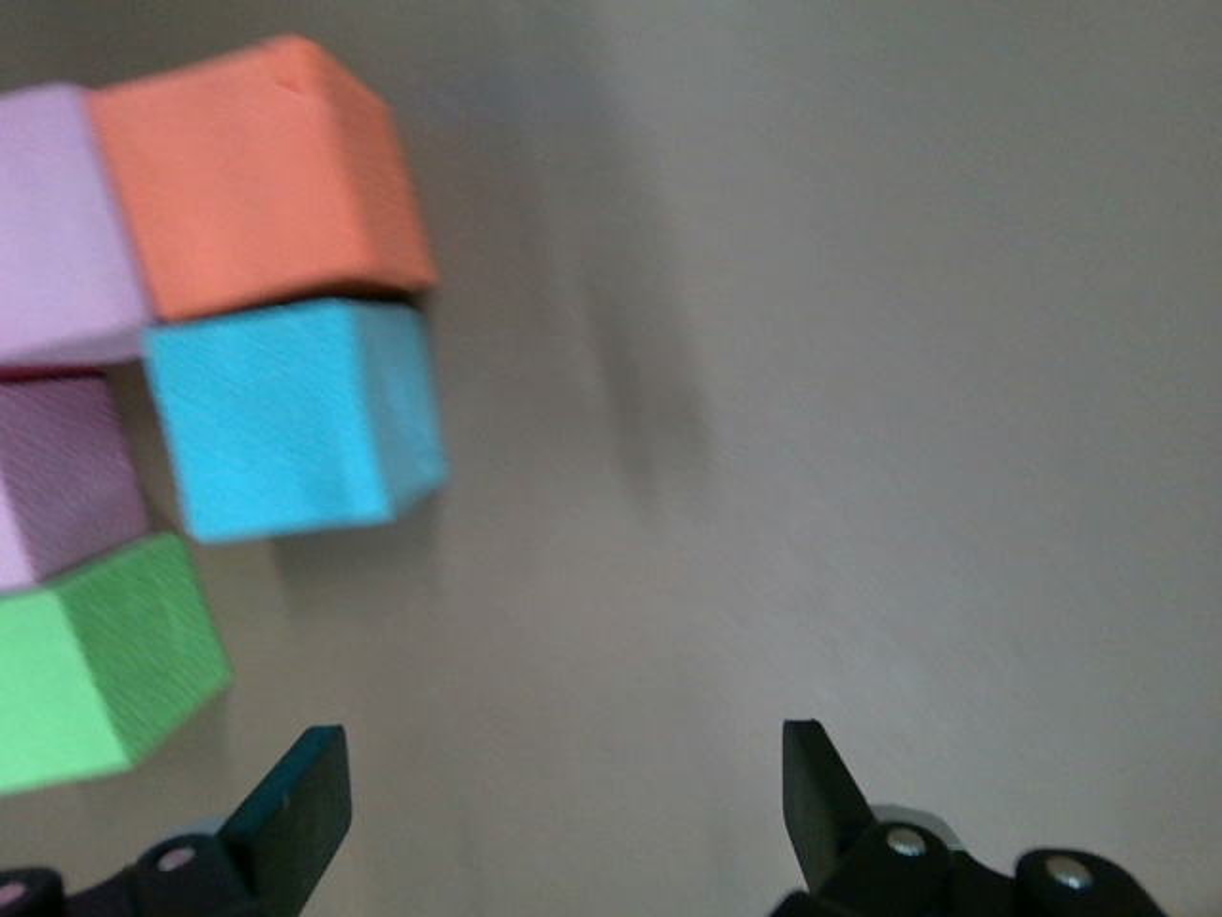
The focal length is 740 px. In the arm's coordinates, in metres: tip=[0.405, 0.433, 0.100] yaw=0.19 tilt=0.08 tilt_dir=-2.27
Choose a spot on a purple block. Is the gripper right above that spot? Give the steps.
Purple block: pixel (73, 304)
Going straight down, the gripper lands at: (600, 579)
Error right in the image ≈ -0.135 m
Error up in the image ≈ 0.096 m
Image right, in the arm's axes = (cos(yaw), sin(yaw)) = (cos(0.19), sin(0.19)) = (0.982, 0.189)
Image up, in the arm's axes = (-sin(yaw), cos(yaw)) = (-0.189, 0.982)
Move = error right * image right + error up * image up = -0.135 * (0.982, 0.189) + 0.096 * (-0.189, 0.982) = (-0.151, 0.069) m
New position = tip + move = (0.405, 0.433) + (-0.151, 0.069) = (0.254, 0.502) m
Distance to move = sqrt((-0.151)^2 + 0.069^2) = 0.166 m
Lined up (within 0.02 m)? 0.166 >= 0.02, so no
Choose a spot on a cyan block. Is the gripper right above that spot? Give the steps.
Cyan block: pixel (298, 415)
Going straight down, the gripper lands at: (600, 579)
Error right in the image ≈ -0.077 m
Error up in the image ≈ 0.066 m
Image right, in the arm's axes = (cos(yaw), sin(yaw)) = (cos(0.19), sin(0.19)) = (0.982, 0.189)
Image up, in the arm's axes = (-sin(yaw), cos(yaw)) = (-0.189, 0.982)
Move = error right * image right + error up * image up = -0.077 * (0.982, 0.189) + 0.066 * (-0.189, 0.982) = (-0.088, 0.050) m
New position = tip + move = (0.405, 0.433) + (-0.088, 0.050) = (0.317, 0.483) m
Distance to move = sqrt((-0.088)^2 + 0.050^2) = 0.101 m
Lined up (within 0.02 m)? 0.101 >= 0.02, so no
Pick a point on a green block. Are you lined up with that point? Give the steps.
Green block: pixel (111, 654)
Going straight down, the gripper lands at: (600, 579)
Error right in the image ≈ -0.147 m
Error up in the image ≈ -0.008 m
Image right, in the arm's axes = (cos(yaw), sin(yaw)) = (cos(0.19), sin(0.19)) = (0.982, 0.189)
Image up, in the arm's axes = (-sin(yaw), cos(yaw)) = (-0.189, 0.982)
Move = error right * image right + error up * image up = -0.147 * (0.982, 0.189) + (-0.008) * (-0.189, 0.982) = (-0.143, -0.036) m
New position = tip + move = (0.405, 0.433) + (-0.143, -0.036) = (0.262, 0.397) m
Distance to move = sqrt((-0.143)^2 + (-0.036)^2) = 0.147 m
Lined up (within 0.02 m)? 0.147 >= 0.02, so no
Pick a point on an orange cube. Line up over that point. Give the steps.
Orange cube: pixel (256, 163)
Going straight down, the gripper lands at: (600, 579)
Error right in the image ≈ -0.083 m
Error up in the image ≈ 0.131 m
Image right, in the arm's axes = (cos(yaw), sin(yaw)) = (cos(0.19), sin(0.19)) = (0.982, 0.189)
Image up, in the arm's axes = (-sin(yaw), cos(yaw)) = (-0.189, 0.982)
Move = error right * image right + error up * image up = -0.083 * (0.982, 0.189) + 0.131 * (-0.189, 0.982) = (-0.106, 0.113) m
New position = tip + move = (0.405, 0.433) + (-0.106, 0.113) = (0.299, 0.546) m
Distance to move = sqrt((-0.106)^2 + 0.113^2) = 0.155 m
Lined up before the move (within 0.02 m)? 0.155 >= 0.02, so no
